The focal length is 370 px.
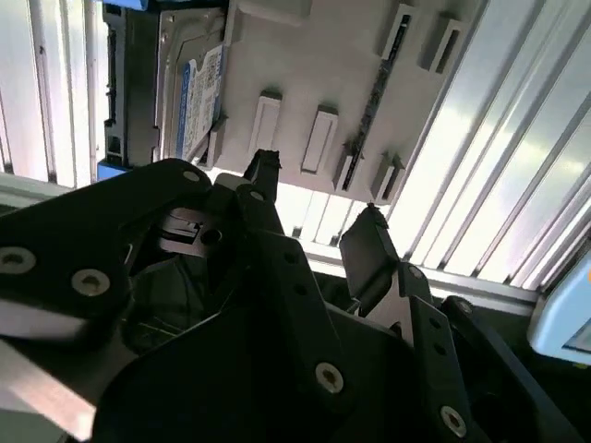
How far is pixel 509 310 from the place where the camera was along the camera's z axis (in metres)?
0.416

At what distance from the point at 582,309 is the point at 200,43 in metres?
0.427

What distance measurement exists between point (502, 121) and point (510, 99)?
0.060 feet

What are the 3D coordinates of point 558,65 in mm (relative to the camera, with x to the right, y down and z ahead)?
(207, -121, 283)

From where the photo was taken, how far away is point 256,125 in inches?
11.61

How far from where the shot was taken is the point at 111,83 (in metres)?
0.149

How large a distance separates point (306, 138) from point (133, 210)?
9.53 inches

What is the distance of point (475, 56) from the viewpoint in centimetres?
28.1

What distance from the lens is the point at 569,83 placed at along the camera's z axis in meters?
0.290

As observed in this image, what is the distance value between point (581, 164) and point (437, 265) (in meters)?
0.157

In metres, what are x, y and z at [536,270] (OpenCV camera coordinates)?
(0.258, 0.054, 0.386)

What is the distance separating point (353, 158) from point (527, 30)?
0.159m

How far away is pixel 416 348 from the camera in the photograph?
0.083 meters

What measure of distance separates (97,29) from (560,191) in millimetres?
422

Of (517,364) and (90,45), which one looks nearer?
(517,364)

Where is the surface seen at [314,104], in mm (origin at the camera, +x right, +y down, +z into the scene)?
(17, -93, 295)

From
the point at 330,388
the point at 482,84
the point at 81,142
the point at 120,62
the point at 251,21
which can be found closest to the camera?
the point at 330,388

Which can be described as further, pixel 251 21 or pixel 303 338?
pixel 251 21

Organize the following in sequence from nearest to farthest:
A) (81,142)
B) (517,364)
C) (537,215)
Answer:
(517,364) → (81,142) → (537,215)

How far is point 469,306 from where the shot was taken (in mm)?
116

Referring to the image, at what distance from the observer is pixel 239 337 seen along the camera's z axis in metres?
0.073

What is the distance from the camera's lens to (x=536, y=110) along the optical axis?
0.301 metres

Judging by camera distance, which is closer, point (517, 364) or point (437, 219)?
point (517, 364)
